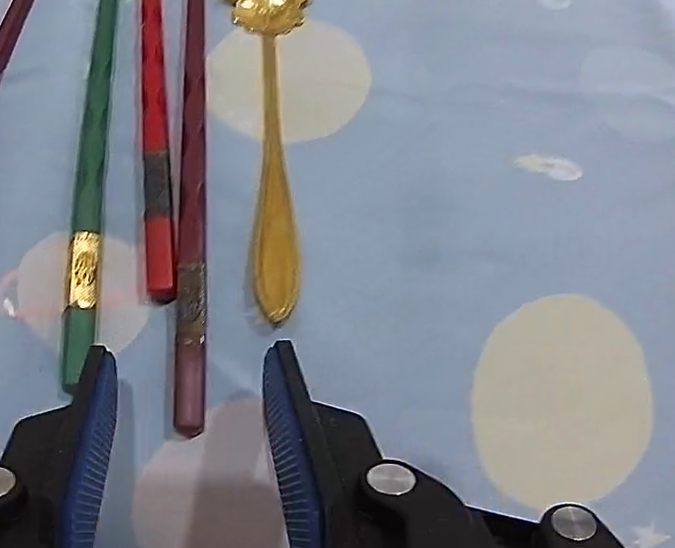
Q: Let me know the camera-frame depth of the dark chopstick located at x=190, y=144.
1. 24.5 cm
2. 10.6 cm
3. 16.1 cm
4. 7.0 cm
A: 3
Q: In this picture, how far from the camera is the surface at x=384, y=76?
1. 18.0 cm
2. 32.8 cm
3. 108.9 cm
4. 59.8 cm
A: 1
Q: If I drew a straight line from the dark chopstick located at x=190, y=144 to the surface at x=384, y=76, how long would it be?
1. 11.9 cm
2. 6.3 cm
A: 2
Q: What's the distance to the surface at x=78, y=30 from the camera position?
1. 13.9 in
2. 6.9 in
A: 2
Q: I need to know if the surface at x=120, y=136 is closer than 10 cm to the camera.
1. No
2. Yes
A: 1
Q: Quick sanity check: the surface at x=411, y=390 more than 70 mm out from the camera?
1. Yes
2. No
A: 1
